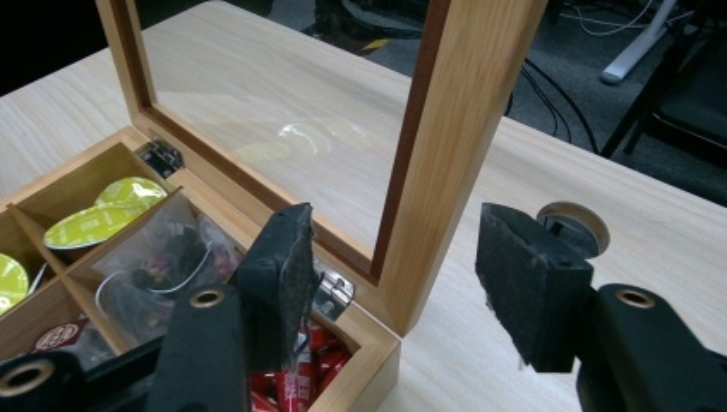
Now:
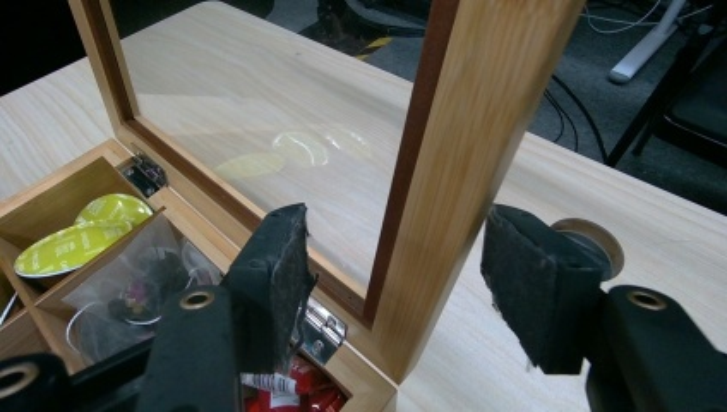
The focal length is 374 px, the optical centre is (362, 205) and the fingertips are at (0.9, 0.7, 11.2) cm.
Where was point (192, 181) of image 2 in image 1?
[210, 161]
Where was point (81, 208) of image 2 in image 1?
[100, 190]
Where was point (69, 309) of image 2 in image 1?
[96, 278]
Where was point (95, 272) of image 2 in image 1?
[118, 244]
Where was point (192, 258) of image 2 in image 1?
[208, 233]
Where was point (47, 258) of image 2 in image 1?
[73, 233]
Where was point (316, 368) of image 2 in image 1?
[325, 328]
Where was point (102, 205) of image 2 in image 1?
[119, 187]
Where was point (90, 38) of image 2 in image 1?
[113, 28]
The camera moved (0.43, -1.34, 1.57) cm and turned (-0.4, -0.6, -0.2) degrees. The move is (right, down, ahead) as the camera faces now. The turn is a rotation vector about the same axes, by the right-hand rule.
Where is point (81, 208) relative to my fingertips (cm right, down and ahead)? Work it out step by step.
In image 1: (100, 190)
Lens distortion: small
With the camera's turn undone = (100, 190) rotated by (0.4, 0.6, 0.2) degrees = (106, 187)
Parallax in x = 106 - 81 = 25 px
Pixels from centre = 106 - 362 = -256 px
Depth = (focal length * move right - pixels from centre * move ahead) / parallax = (374 * 0.43 - (-256) * 1.57) / 25 = (160.82 - (-401.92)) / 25 = 562.74 / 25 = 22.5 cm
Right of the camera ~ -17.1 cm
Down from the camera ~ 0.2 cm
Offset = (right, down, depth) - fingertips = (-17.1, 0.2, 22.5) - (0.9, 0.7, 11.2) = (-18.0, -0.5, 11.3) cm
Between the fingers? no
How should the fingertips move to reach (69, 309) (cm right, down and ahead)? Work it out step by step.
In image 1: (96, 278)
Lens distortion: small
With the camera's turn undone = (96, 278) rotated by (0.4, 0.6, 0.2) degrees = (102, 274)
Parallax in y = 274 - 309 = -35 px
Pixels from centre = 274 - 205 = 69 px
Depth = (focal length * move down - pixels from centre * move ahead) / parallax = (374 * (-1.34) - 69 * 1.57) / (-35) = (-501.16 - 108.33) / (-35) = -609.49 / (-35) = 17.4 cm
Right of the camera ~ -13.8 cm
Down from the camera ~ 4.9 cm
Offset = (right, down, depth) - fingertips = (-13.8, 4.9, 17.4) - (0.9, 0.7, 11.2) = (-14.7, 4.2, 6.2) cm
Between the fingers? no
